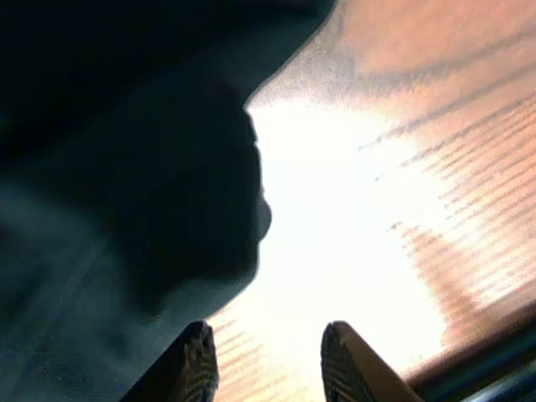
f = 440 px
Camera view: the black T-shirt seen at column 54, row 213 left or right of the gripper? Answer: Left.
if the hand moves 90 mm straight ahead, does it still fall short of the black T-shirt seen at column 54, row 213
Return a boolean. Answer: False
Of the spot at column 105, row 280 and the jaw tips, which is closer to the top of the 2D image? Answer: The spot at column 105, row 280.
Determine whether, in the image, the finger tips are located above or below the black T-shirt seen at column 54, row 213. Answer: Below.
